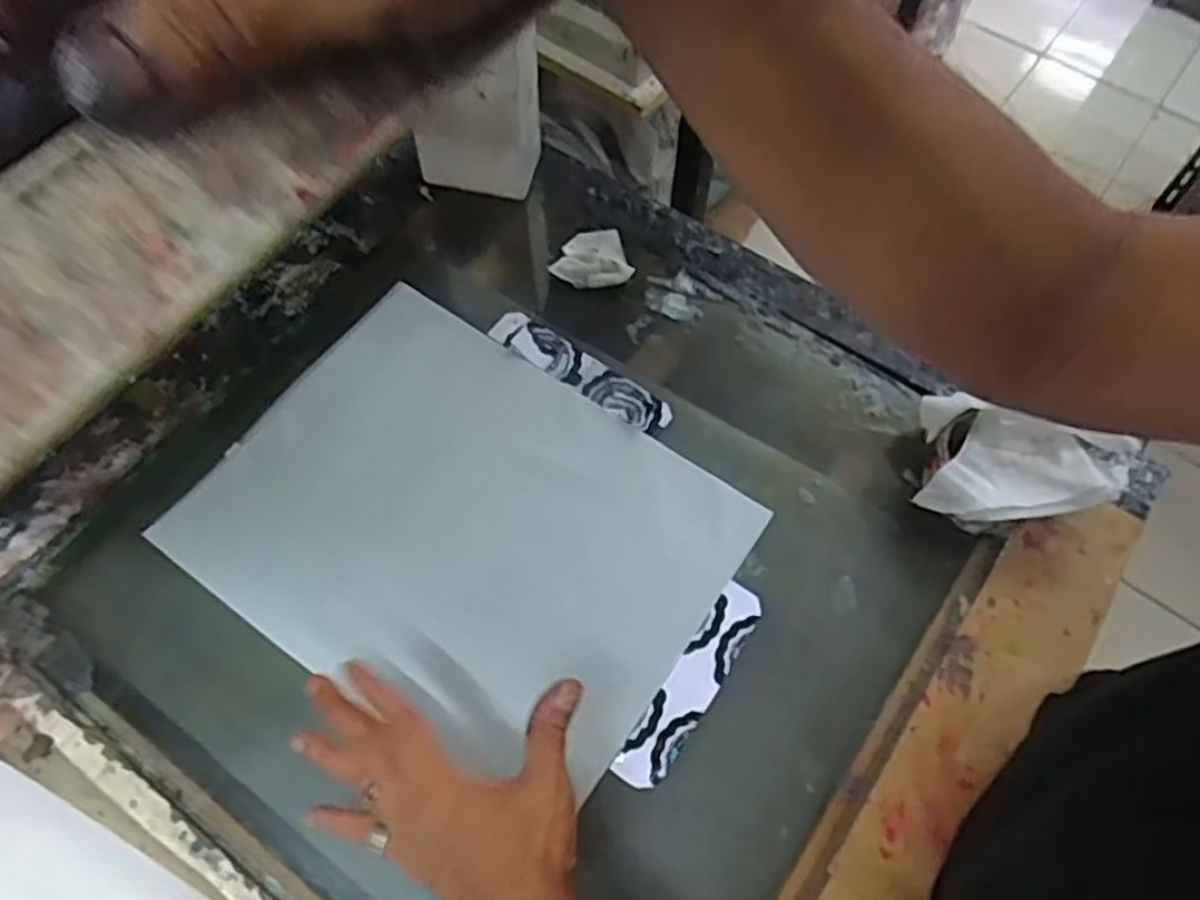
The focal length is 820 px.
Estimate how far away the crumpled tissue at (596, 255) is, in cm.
67.4
